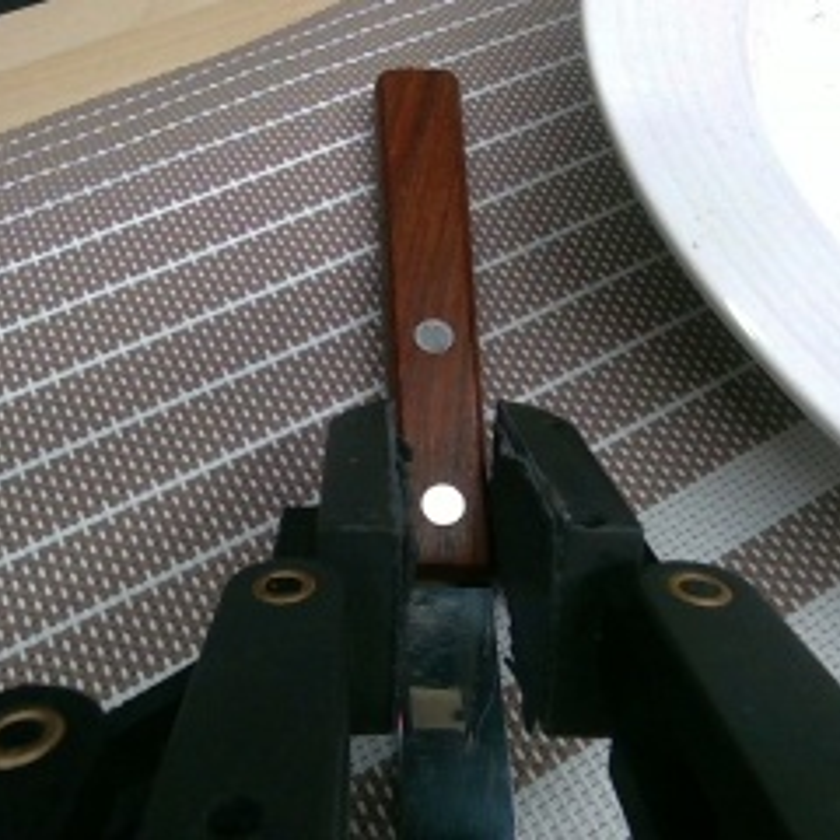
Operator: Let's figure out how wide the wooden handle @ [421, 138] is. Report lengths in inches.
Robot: 0.4 inches
